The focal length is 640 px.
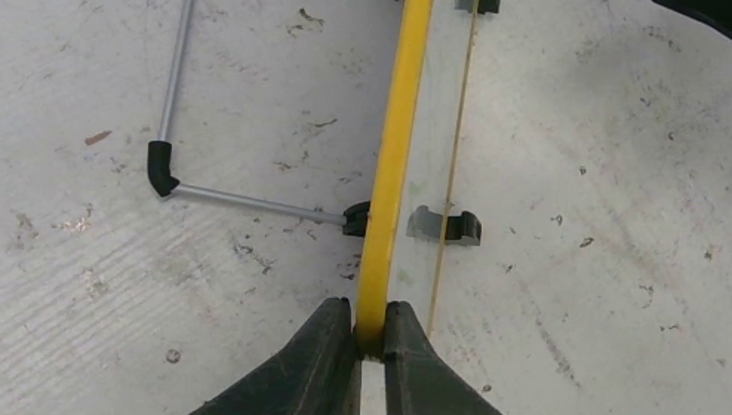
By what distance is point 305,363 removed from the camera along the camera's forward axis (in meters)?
0.10

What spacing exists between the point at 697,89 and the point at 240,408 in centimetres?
43.9

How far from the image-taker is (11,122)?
30.1 cm

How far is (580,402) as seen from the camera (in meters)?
0.37

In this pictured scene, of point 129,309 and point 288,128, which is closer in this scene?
point 129,309

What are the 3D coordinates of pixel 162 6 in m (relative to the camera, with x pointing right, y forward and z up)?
(-0.102, 0.332, 0.101)

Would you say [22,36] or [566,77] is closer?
[22,36]

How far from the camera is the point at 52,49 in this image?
312 mm

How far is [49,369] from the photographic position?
288 mm

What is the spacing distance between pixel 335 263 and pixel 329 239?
0.50 inches

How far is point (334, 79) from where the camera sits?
1.156 ft

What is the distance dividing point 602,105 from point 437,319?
0.18m

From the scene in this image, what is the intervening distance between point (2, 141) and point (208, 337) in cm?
12.9

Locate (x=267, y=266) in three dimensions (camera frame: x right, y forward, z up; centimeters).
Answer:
(-4.9, 32.5, -3.0)

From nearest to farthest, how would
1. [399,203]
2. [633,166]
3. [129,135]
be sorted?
[399,203] < [129,135] < [633,166]

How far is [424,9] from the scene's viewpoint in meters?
0.13

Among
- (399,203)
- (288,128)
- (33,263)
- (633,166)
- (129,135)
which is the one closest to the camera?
(399,203)

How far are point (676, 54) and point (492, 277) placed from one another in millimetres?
212

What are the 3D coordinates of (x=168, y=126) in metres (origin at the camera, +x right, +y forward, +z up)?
(-0.097, 0.321, 0.039)

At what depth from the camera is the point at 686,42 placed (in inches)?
17.15

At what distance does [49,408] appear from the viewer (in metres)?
0.28

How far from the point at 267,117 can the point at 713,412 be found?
33.0 centimetres

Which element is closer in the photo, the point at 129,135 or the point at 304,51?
the point at 129,135
